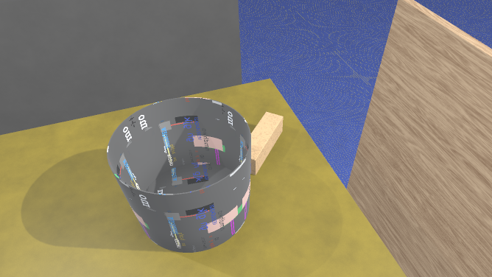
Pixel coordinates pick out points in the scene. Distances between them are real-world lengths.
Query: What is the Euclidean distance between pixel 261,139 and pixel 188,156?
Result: 4.6 inches
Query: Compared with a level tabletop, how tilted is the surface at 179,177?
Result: 0°
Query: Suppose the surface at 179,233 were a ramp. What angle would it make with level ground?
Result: 87°
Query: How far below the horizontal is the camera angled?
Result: 42°
